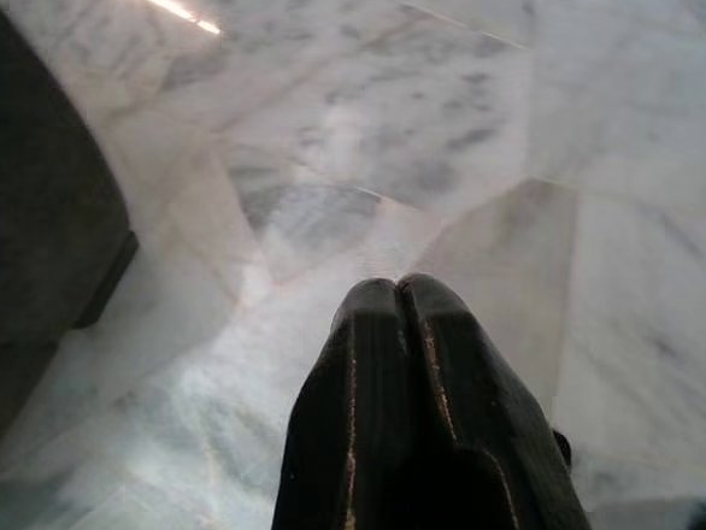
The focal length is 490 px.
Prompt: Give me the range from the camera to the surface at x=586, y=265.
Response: 75.2 centimeters

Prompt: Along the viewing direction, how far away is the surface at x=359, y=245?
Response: 71.2 centimeters

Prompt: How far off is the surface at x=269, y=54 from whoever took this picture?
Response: 78.6 centimeters

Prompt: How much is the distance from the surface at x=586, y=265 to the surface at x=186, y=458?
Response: 64.2 centimeters

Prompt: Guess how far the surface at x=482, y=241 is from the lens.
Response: 72.9 centimeters

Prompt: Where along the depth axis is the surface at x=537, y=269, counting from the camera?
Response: 73.3 centimeters

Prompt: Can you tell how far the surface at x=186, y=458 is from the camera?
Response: 64.8 centimeters

